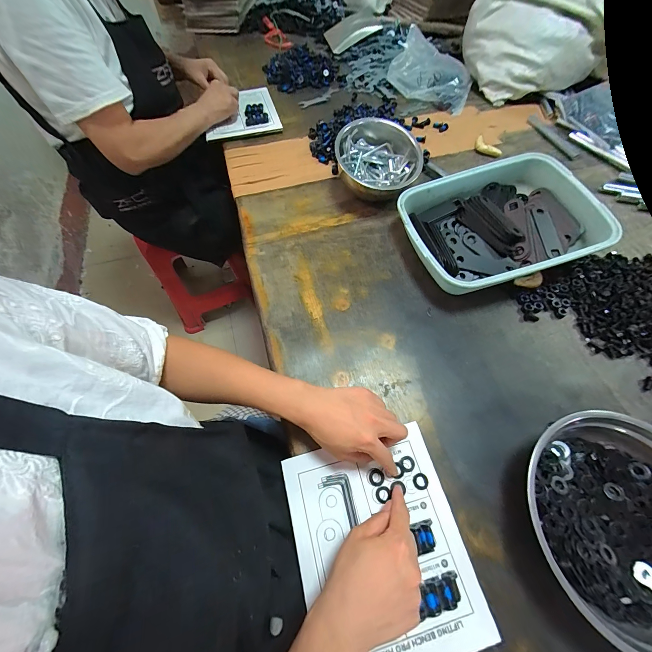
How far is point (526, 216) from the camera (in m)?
0.481
